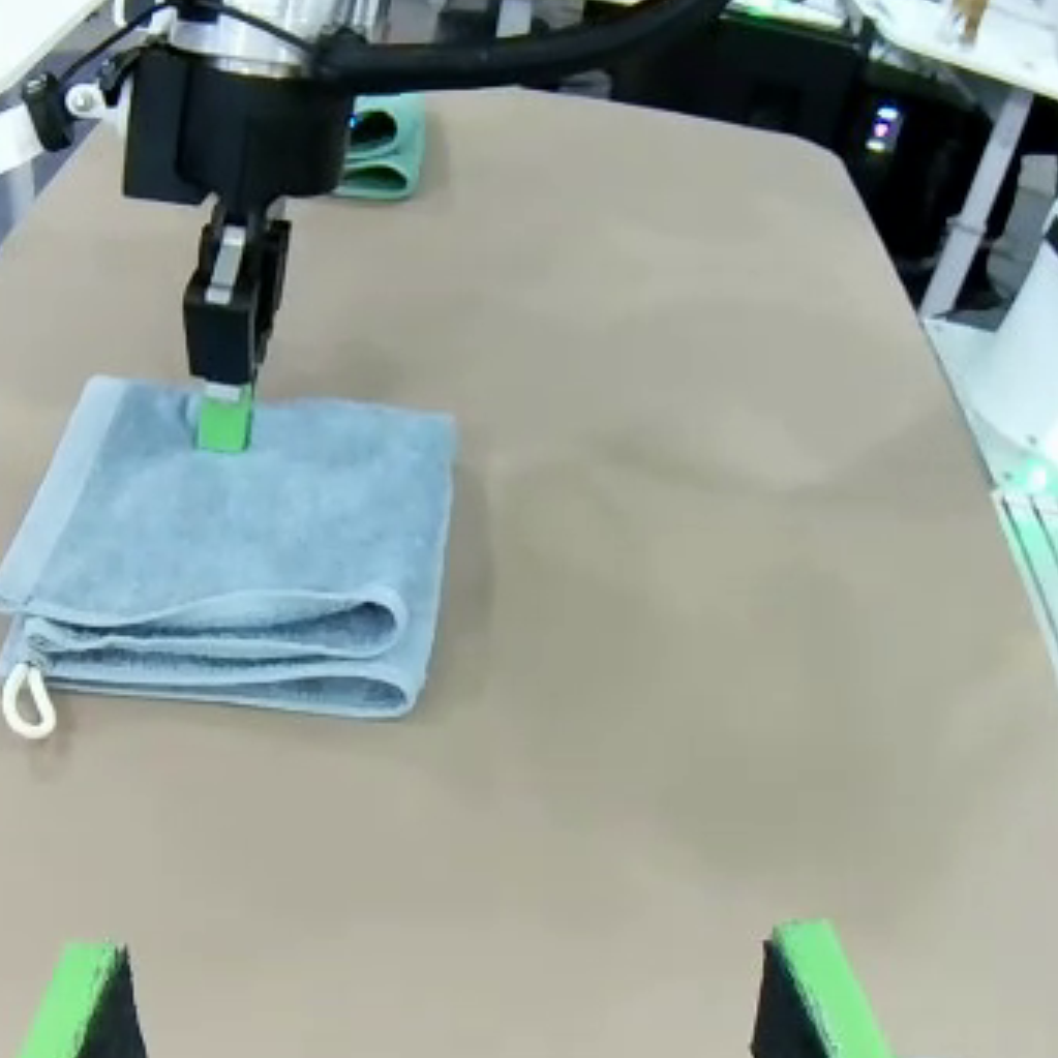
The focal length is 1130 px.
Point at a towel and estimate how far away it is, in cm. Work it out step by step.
Location: (268, 572)
Edges: (12, 548), (438, 589)
Span in the image = √((438 − 12)² + (589 − 548)²) = 428 px
Real span ≈ 18.3 cm
Distance = focal length × real span / span in the image = 1130 × 18.3 / 428 = 48.3 cm
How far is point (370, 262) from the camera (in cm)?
65.9
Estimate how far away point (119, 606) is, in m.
0.440
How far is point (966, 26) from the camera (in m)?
1.623
